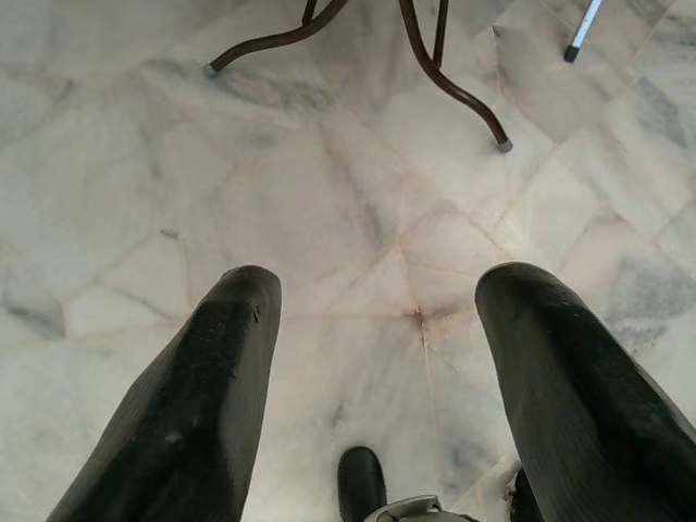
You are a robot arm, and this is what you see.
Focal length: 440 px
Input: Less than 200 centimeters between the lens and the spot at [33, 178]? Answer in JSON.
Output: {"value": true}
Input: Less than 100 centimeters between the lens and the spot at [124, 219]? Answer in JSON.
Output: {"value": true}
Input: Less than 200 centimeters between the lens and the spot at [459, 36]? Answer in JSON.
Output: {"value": true}
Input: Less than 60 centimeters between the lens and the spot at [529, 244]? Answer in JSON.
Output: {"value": false}
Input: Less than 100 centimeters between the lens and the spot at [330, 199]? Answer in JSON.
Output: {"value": true}
